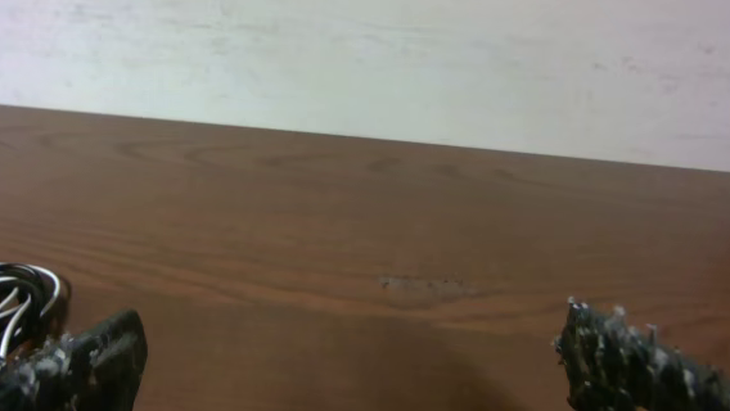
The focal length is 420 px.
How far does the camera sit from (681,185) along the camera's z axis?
580 millimetres

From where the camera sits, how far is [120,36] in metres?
0.550

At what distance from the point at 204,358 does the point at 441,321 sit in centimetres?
17.5

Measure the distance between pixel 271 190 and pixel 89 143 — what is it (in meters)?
0.272

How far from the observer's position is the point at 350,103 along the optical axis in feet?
1.966

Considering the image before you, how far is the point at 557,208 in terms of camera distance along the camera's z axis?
49.5 centimetres

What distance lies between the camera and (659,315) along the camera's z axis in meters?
0.357

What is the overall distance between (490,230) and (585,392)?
363mm

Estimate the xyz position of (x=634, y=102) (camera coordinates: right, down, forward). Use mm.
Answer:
(368, -142, 586)

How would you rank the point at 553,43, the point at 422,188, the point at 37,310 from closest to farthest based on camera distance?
the point at 37,310
the point at 422,188
the point at 553,43

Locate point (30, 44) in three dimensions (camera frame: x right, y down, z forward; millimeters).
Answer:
(-472, -227, 558)

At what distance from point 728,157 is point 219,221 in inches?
27.69

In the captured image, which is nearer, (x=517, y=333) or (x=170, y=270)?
(x=517, y=333)

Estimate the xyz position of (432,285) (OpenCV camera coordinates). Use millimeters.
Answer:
(57, 69, 361)

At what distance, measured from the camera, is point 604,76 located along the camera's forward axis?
569 mm

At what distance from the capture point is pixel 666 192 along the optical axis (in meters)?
0.557

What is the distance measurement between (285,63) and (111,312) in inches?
15.56

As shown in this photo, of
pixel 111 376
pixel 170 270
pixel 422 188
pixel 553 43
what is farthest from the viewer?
pixel 553 43

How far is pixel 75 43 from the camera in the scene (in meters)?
0.555

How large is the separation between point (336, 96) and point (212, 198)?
24.4 cm

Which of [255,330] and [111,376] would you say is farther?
[255,330]

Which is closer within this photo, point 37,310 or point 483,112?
point 37,310

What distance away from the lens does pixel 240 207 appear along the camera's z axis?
17.16 inches
